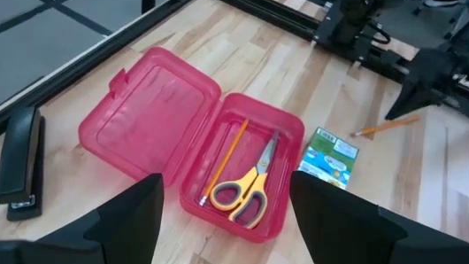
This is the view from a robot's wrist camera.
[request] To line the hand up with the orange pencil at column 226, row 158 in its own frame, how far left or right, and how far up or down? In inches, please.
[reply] Right by 1.2 in, down by 4.9 in
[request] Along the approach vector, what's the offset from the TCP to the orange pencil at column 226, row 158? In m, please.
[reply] About 0.299 m
